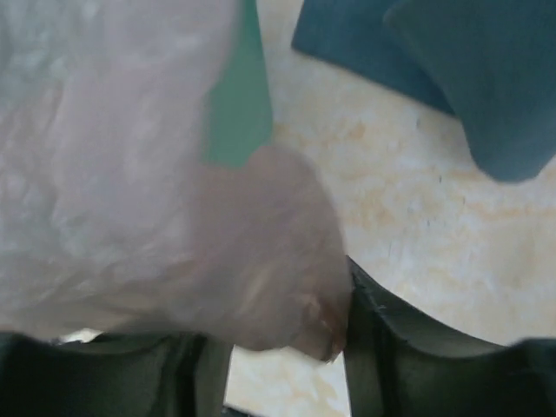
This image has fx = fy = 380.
The spot at (416, 117) has a depth from the camera of 13.7 inches.
Comparing the spot at (426, 357) and the spot at (335, 178), the more distant object is the spot at (335, 178).
The range from the camera to the spot at (292, 76) is 14.3 inches.
The spot at (182, 320) is at a depth of 3.3 inches.
distance from the spot at (182, 320) to the spot at (327, 74) is roughly 12.7 inches
The distance from the camera to the spot at (327, 74) is 14.2 inches.
Looking through the camera, the spot at (458, 328) is about 12.9 inches away.
